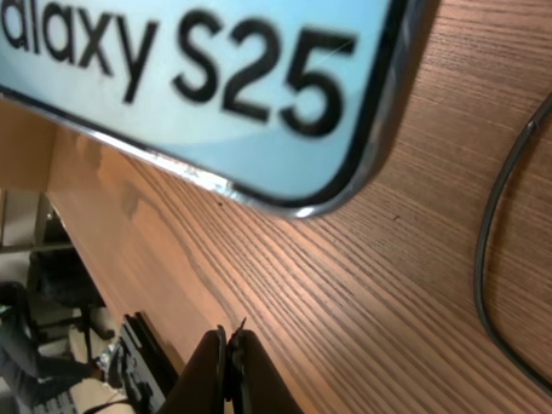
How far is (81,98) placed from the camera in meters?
0.050

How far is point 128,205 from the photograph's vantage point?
1.491ft

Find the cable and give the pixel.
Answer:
(481, 252)

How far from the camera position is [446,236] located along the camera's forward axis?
0.209 metres

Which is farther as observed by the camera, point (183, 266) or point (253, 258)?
point (183, 266)

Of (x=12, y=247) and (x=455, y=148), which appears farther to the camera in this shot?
(x=12, y=247)

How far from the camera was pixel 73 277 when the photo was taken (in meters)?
2.022

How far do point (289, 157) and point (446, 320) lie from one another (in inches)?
7.98

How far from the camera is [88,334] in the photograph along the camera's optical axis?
2.442 m

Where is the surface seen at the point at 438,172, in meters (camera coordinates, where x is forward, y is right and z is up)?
(0.211, 0.082, 0.018)

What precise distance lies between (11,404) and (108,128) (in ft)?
10.901

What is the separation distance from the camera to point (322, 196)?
0.118ft

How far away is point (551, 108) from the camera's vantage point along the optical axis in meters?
0.179

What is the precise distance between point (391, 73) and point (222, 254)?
313 millimetres

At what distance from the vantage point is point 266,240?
29.6 cm

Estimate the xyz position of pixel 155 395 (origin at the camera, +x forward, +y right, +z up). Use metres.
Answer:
(0.367, -0.116, -0.182)

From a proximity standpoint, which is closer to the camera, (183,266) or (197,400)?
(197,400)

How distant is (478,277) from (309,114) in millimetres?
193
